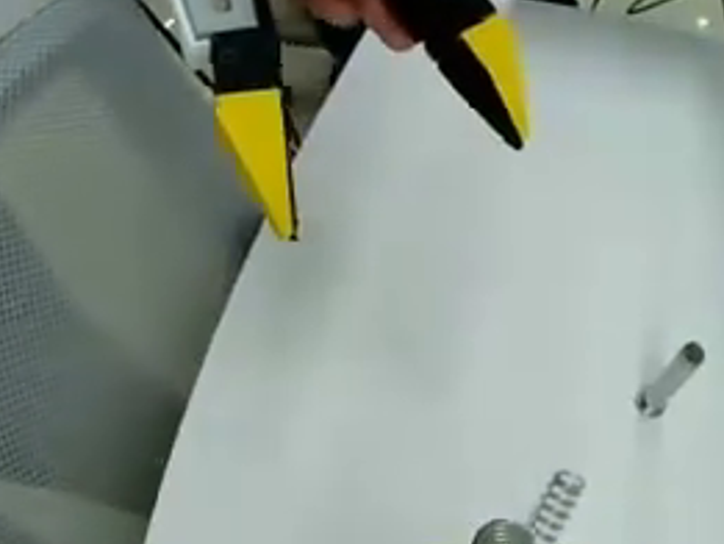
Q: Find the distance between point <276, 420> and the camera.
A: It's about 27.9 cm away.
Q: Estimate depth: point <592, 523>.
A: The depth is 23.4 cm.
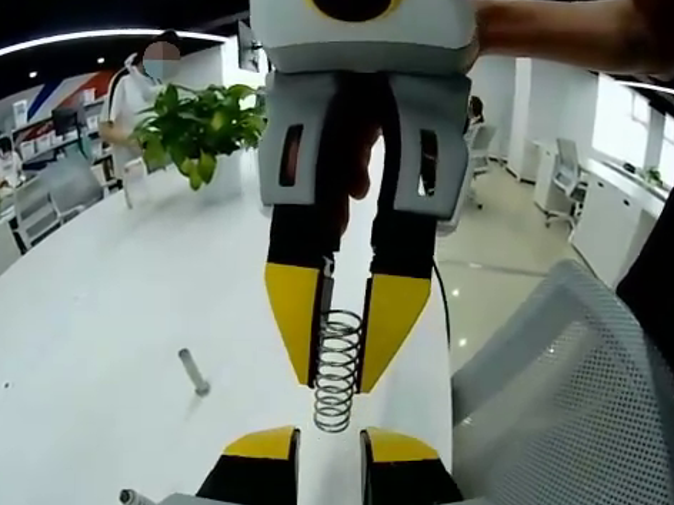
Q: Find the distance between the spring at <339, 371> and the camera.
A: It's about 11.0 cm away.
Q: Estimate depth: point <163, 474>.
A: The depth is 17.6 cm.
